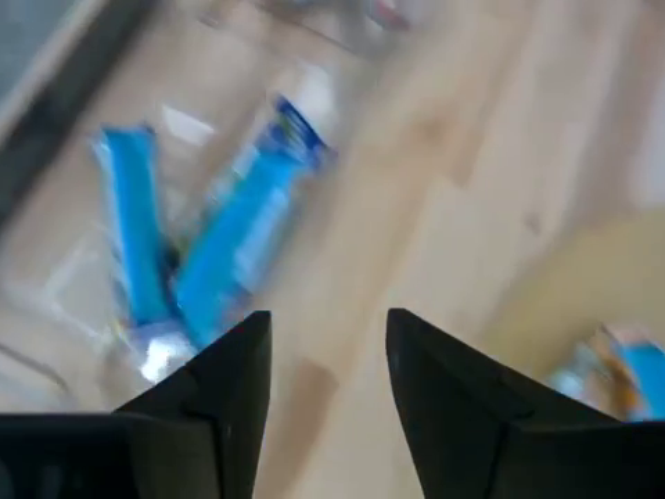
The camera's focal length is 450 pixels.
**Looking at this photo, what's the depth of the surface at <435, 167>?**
315 mm.

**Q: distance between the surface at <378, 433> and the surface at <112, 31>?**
Looks like 312 mm.

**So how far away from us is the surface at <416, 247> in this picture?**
The depth is 298 mm.

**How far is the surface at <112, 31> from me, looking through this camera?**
I'd estimate 292 mm.

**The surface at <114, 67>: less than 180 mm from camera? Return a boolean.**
false

